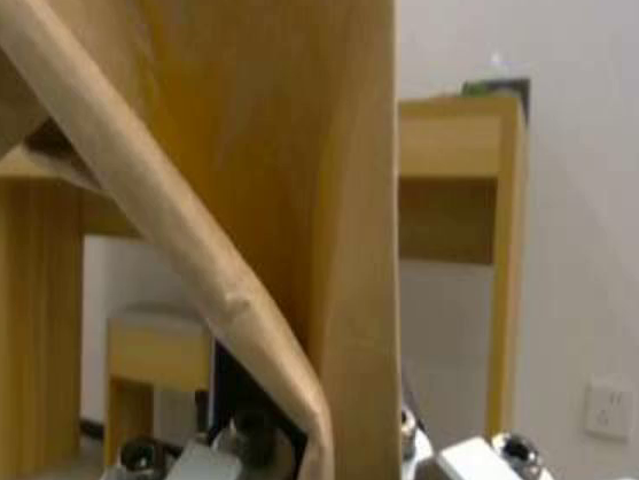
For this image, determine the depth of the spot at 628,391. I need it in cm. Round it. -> Around 126 centimetres.
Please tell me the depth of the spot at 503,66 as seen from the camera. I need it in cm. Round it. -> The spot at 503,66 sits about 136 centimetres away.
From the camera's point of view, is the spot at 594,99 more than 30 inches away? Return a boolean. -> true
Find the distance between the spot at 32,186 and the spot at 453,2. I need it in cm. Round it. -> I'd say 121 centimetres.
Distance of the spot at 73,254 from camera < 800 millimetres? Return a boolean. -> false
